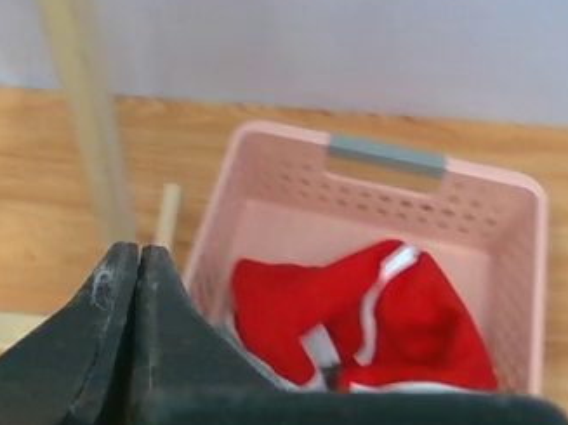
What depth does the camera see pixel (527, 132) at?
Roughly 649 millimeters from the viewpoint.
what is distance between pixel (292, 167) and pixel (289, 300)
Around 128 millimeters.
Pixel (131, 219) closer than pixel (497, 288)?
yes
